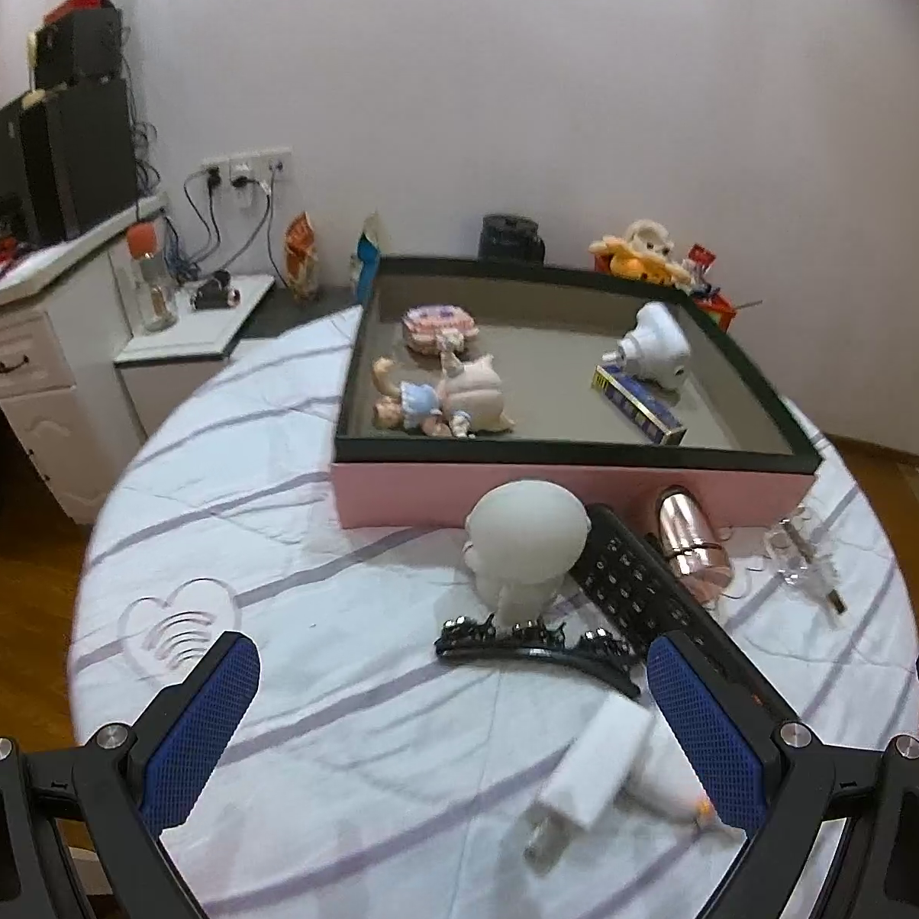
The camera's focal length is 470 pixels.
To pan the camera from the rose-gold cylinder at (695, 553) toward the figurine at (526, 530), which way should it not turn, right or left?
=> right
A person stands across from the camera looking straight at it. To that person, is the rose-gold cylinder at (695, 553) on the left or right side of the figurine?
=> left
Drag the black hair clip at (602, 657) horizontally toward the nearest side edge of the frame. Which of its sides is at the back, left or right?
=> left
